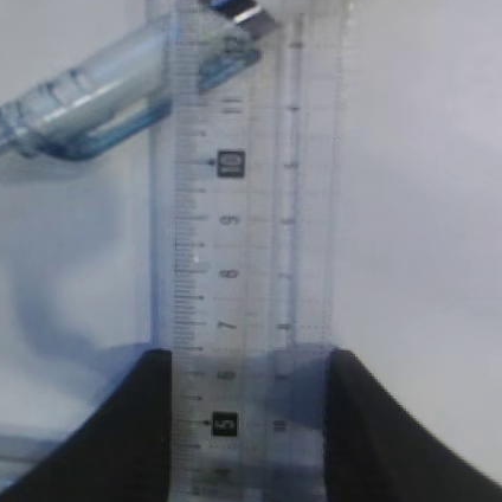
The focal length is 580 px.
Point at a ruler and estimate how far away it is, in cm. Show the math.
Position in the image: (243, 230)
Endpoints: (156, 256), (331, 261)
Size in pixels = sqrt((331 - 156)^2 + (261 - 256)^2) = 175 px
Actual size ≈ 3.5 cm
Distance from the camera = focal length * actual size / size in pixels = 580 * 3.5 / 175 = 11.6 cm
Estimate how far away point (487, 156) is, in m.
0.113
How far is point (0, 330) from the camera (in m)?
0.123
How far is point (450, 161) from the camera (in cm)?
11.3
